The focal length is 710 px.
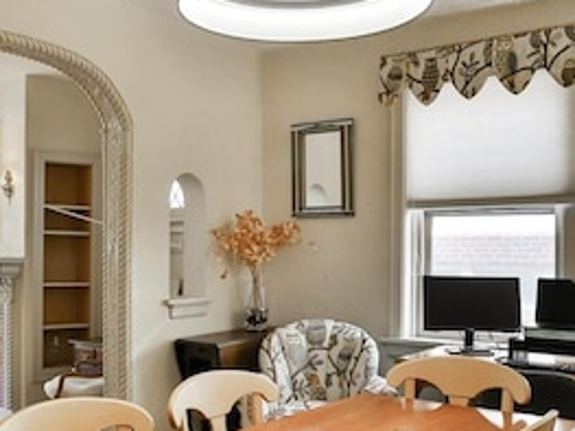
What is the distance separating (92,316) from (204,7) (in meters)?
4.09

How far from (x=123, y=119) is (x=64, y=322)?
2.30 metres

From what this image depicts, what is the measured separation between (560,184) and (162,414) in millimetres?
2575

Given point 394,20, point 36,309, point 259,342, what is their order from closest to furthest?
point 394,20, point 259,342, point 36,309

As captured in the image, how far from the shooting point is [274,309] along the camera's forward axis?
191 inches

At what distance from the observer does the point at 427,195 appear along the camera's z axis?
436cm

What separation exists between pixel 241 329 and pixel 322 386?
2.93 feet

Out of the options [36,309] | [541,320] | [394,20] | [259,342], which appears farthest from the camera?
[36,309]

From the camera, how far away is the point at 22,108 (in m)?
5.33

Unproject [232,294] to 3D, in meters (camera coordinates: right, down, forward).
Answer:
(-0.38, 0.53, 4.75)

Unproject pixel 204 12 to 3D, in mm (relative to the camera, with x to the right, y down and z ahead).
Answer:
(-253, -600, 2153)

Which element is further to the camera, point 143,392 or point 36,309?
point 36,309

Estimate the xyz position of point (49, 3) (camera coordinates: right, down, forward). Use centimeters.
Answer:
(-122, -107, 361)

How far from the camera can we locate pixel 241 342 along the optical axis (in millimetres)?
4241

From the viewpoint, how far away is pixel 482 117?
4.21m

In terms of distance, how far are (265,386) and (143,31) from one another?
2.51m

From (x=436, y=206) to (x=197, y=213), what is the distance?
146 cm

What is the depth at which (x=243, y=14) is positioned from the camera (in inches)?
88.3

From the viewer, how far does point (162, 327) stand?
164 inches

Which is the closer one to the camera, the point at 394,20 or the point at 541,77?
the point at 394,20

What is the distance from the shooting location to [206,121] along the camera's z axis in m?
4.54

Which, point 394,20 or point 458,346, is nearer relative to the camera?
point 394,20

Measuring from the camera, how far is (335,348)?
4.08 m
